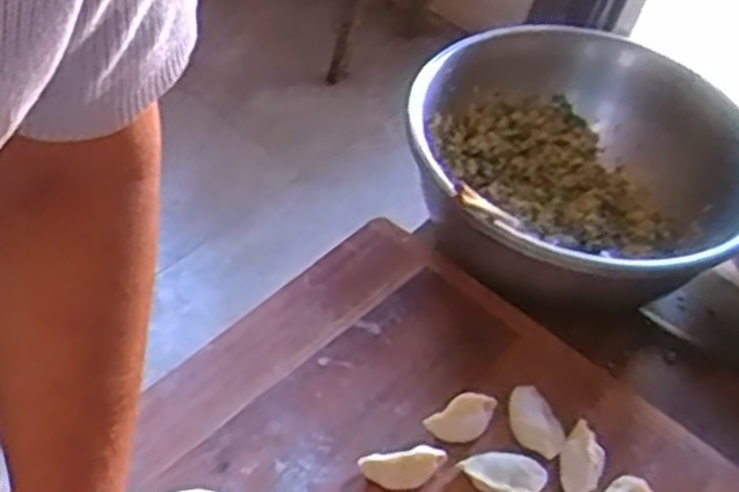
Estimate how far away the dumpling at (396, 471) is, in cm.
57.4
